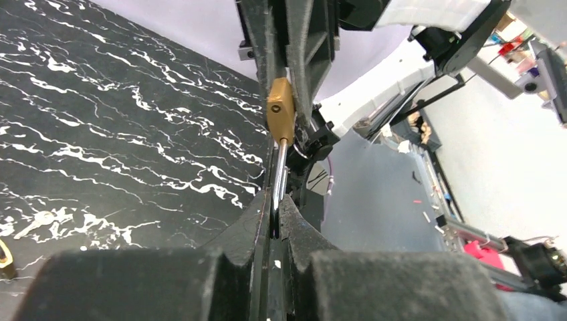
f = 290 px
Tell me the distance from the viewpoint to point 313,249.
A. 4 centimeters
B. 8 centimeters
-> B.
In this photo, does point 537,114 lie less than 500 centimeters from the point the shot was taken from?
A. Yes
B. No
-> A.
Let me check the distance from point 97,198 to point 176,67.
A. 36 centimeters
B. 77 centimeters
-> A.
Can you see whether point 319,132 or point 176,67 is farther from the camera?
A. point 176,67
B. point 319,132
-> A.
What distance separates point 97,198 from the camera?
A. 40 centimeters
B. 8 centimeters
C. 19 centimeters
-> A.
How far does the camera sit from point 281,89?
A. 8 centimeters
B. 16 centimeters
C. 30 centimeters
-> B.
Point 393,217 closer than 54 centimeters to the lens?
A. Yes
B. No
-> B.
